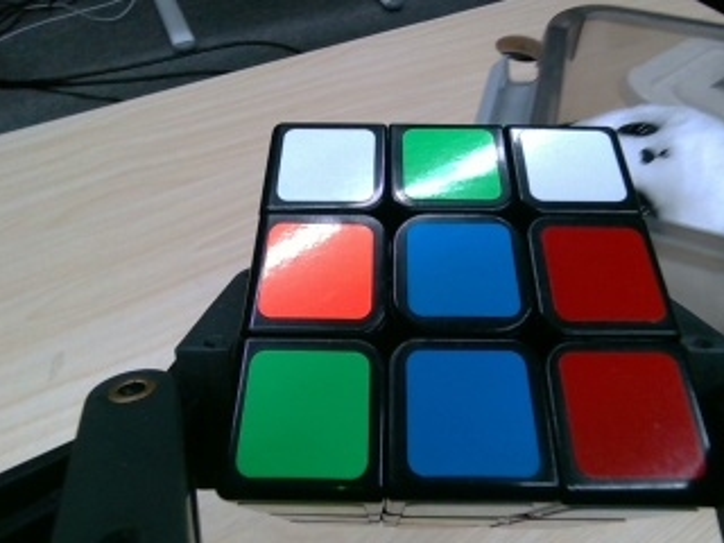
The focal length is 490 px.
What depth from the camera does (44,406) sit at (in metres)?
0.258

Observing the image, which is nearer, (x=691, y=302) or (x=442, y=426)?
(x=442, y=426)

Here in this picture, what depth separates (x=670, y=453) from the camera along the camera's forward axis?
0.203ft

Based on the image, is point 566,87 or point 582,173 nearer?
point 582,173

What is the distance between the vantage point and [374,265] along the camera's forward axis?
7.8 cm

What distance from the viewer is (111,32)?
1.667 metres

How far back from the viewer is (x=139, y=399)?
0.067 metres

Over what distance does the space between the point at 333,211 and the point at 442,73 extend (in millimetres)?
398

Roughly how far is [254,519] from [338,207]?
0.632 ft

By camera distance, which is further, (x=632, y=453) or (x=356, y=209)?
(x=356, y=209)

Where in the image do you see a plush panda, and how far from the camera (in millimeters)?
[691,159], 198 millimeters

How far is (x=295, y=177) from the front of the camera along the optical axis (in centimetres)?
8.8

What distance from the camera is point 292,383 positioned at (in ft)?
0.226

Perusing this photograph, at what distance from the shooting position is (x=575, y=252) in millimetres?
78

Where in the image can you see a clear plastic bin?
[589,44]

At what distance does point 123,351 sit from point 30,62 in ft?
5.570

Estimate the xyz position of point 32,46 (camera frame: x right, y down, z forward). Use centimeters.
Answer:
(-104.3, -71.6, 161.0)

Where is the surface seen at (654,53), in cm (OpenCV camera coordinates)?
(15.9, -11.8, 25.5)

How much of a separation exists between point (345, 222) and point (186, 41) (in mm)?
1756
